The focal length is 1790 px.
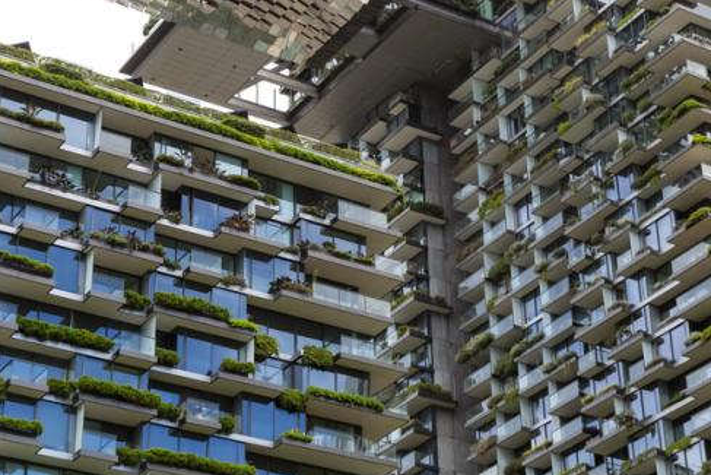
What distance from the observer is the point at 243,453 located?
2835 inches

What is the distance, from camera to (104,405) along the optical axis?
69.3 meters

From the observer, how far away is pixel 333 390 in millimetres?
75627

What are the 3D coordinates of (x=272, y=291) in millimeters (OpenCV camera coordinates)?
(-3570, 2314, 77171)

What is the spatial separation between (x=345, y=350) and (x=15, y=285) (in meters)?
15.3

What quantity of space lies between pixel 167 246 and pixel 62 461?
11.9 metres

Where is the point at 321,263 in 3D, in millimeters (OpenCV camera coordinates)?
(-1480, 1156, 79229)

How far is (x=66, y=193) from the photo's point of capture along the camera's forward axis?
243 ft

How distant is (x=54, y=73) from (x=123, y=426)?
15900 mm

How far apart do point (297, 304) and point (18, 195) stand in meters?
12.8

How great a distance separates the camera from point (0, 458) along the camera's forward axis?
67.2 m

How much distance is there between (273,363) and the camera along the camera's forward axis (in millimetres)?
75381

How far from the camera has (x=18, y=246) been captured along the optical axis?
71765 millimetres

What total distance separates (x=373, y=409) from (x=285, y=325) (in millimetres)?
5284

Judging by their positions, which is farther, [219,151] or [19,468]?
[219,151]

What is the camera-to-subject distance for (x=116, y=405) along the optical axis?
6957 cm

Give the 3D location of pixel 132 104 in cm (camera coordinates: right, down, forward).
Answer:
(-966, -575, 7759)

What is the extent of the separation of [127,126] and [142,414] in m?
14.1

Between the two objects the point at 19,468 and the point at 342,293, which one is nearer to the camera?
the point at 19,468

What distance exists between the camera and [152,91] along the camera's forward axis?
261ft
